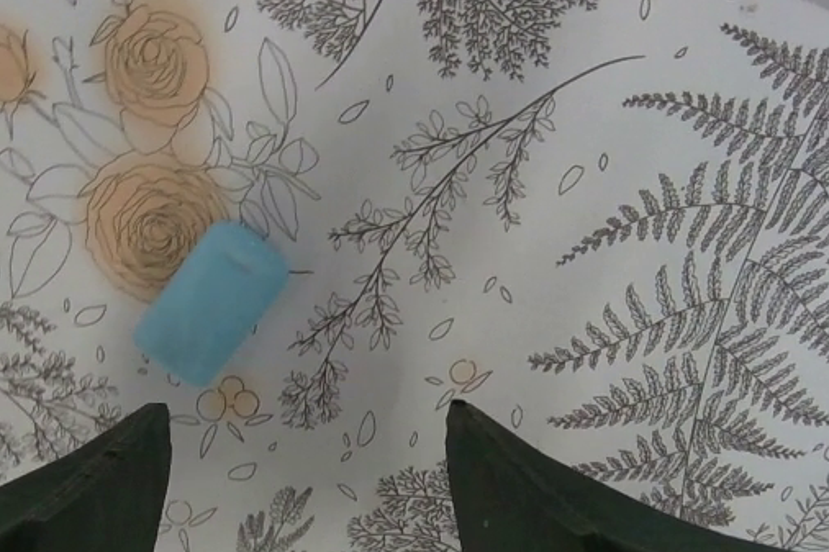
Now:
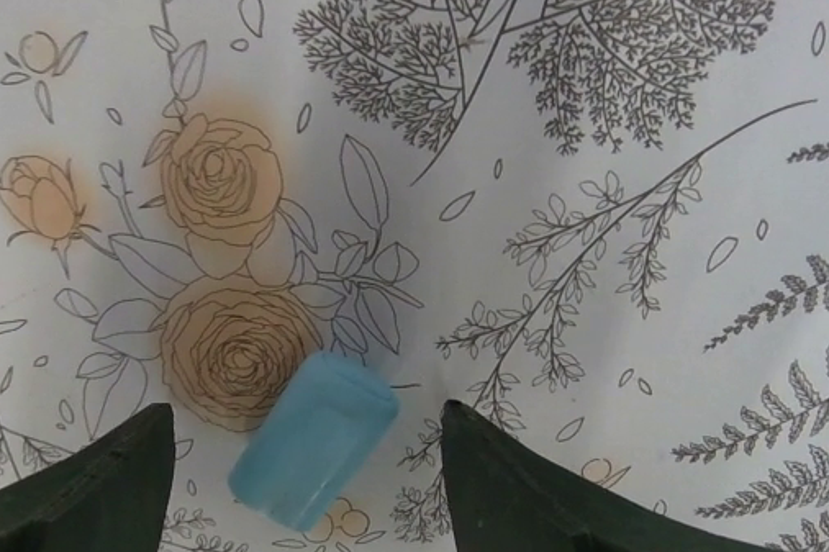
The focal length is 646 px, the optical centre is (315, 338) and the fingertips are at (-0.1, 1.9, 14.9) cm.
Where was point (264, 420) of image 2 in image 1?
[170, 279]
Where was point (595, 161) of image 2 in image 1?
[469, 86]
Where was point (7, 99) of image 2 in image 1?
out of view
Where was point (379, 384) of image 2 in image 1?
[272, 251]
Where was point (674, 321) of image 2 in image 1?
[531, 236]
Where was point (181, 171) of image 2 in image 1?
[122, 53]
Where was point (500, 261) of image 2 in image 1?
[387, 165]
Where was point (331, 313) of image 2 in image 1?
[240, 197]
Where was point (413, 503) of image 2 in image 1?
[300, 388]
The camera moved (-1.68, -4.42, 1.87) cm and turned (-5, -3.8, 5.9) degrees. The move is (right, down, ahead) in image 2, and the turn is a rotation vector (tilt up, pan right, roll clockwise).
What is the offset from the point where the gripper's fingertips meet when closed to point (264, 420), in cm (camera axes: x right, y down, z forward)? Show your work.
Match in image 1: (170, 279)
Lens distortion: small
Corrected for the turn = (170, 279) rotated by (5, 3.8, -5.9) degrees = (205, 236)
Shift in y = 236 - 420 = -184 px
Pixels from centre = 236 - 338 = -102 px
Depth = (focal length * move down - pixels from centre * move ahead) / shift = (646 * (-4.42) - (-102) * 1.87) / (-184) = (-2855.32 - (-190.74)) / (-184) = -2664.58 / (-184) = 14.5 cm
Right of the camera = (x - centre x) * depth / focal length = (264 - 315) * 14.5 / 646 = -1.1 cm
Down from the camera = (y - centre y) * depth / focal length = (420 - 338) * 14.5 / 646 = 1.8 cm
From the fingertips = (right, down, depth) - fingertips = (-1.1, 1.8, 14.5) - (-0.1, 1.9, 14.9) = (-1.0, -0.1, -0.4) cm
Between the fingers? yes
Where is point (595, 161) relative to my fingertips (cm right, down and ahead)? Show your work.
Match in image 1: (469, 86)
Lens distortion: small
Corrected for the turn = (469, 86) rotated by (5, 3.8, -5.9) degrees = (491, -4)
Shift in y = -4 - 161 = -165 px
Pixels from centre = -4 - 338 = -342 px
Depth = (focal length * move down - pixels from centre * move ahead) / shift = (646 * (-4.42) - (-342) * 1.87) / (-165) = (-2855.32 - (-639.54)) / (-165) = -2215.78 / (-165) = 13.4 cm
Right of the camera = (x - centre x) * depth / focal length = (595 - 315) * 13.4 / 646 = 5.8 cm
Down from the camera = (y - centre y) * depth / focal length = (161 - 338) * 13.4 / 646 = -3.7 cm
From the fingertips = (right, down, depth) - fingertips = (5.8, -3.7, 13.4) - (-0.1, 1.9, 14.9) = (5.9, -5.6, -1.5) cm
Between the fingers? no
